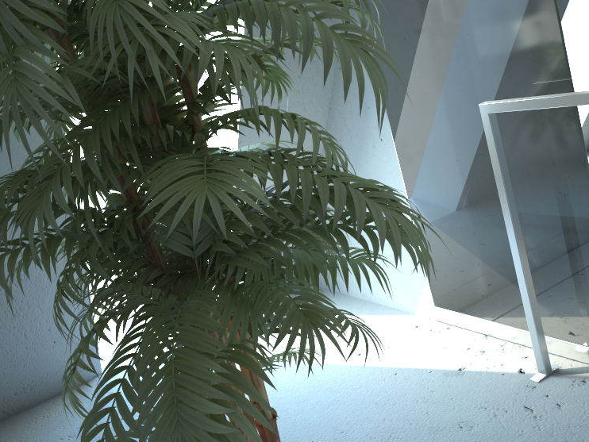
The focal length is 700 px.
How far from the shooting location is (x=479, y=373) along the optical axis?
234 centimetres

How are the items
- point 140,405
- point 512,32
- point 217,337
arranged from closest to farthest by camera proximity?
point 140,405 < point 217,337 < point 512,32

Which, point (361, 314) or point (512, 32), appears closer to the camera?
point (512, 32)

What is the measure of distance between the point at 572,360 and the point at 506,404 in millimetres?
301

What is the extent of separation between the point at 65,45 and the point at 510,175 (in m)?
1.48

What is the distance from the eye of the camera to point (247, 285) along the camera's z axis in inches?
46.1

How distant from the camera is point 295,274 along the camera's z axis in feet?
4.03

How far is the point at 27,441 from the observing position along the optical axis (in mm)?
2697

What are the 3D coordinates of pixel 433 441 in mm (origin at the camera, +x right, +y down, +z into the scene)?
(389, 621, 2043)

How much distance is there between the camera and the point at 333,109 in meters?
2.88

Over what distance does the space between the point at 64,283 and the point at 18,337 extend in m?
1.72

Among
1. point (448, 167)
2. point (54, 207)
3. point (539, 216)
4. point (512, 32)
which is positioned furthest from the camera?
point (448, 167)

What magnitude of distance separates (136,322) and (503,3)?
1.38 metres

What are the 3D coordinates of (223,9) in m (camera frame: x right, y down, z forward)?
(-0.11, -0.31, 1.03)

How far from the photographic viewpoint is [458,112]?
90.6 inches

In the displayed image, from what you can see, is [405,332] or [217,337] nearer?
[217,337]

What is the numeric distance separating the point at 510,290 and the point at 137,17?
6.16ft

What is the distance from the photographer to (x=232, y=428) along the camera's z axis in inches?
36.0

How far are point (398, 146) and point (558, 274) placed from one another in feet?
2.40

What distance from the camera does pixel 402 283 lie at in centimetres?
292

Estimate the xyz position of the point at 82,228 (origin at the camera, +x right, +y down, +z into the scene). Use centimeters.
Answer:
(-39, 1, 128)

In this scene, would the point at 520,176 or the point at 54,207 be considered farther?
the point at 520,176

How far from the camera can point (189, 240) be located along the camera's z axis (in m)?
1.22
